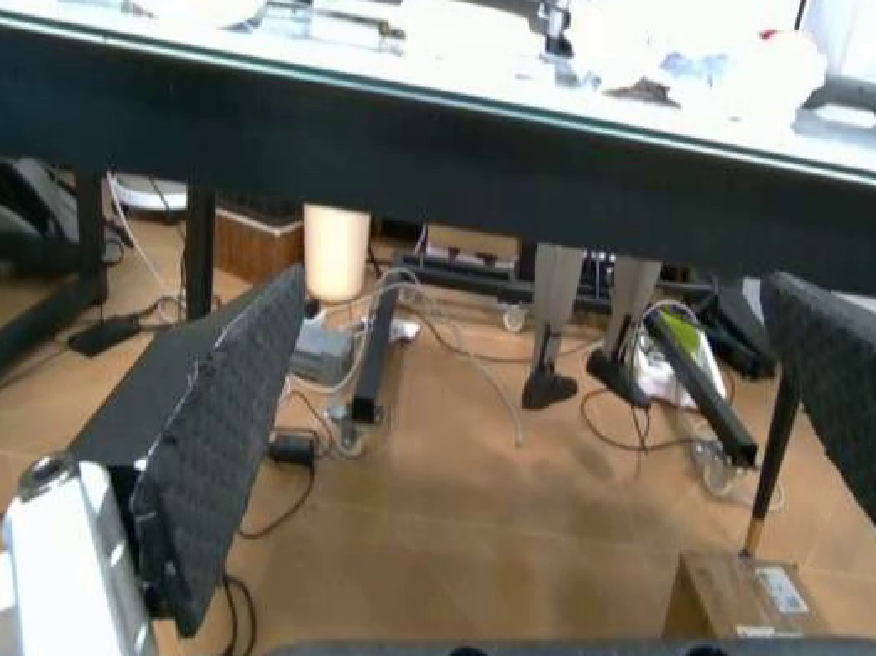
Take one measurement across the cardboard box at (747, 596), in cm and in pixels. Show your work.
Real size: about 22.5 cm
Edges: (672, 596), (809, 596)
Size in the image = 809 - 672 = 137 px
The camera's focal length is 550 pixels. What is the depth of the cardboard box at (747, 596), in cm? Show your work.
Distance = focal length * real size / size in the image = 550 * 22.5 / 137 = 90.3 cm
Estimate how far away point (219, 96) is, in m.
0.225
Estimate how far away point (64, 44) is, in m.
0.216
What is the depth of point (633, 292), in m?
1.352
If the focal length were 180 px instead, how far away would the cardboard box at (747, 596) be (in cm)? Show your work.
Distance = focal length * real size / size in the image = 180 * 22.5 / 137 = 29.6 cm
